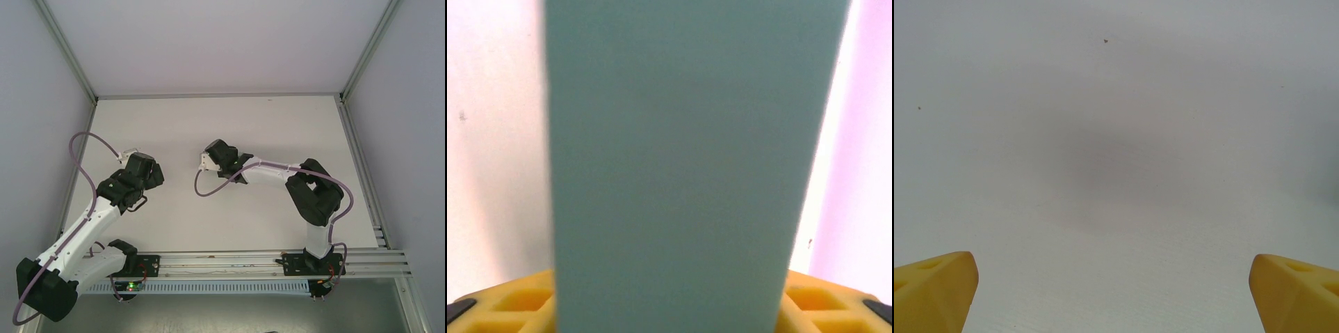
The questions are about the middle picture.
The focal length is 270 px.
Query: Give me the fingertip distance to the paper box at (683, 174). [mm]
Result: 57
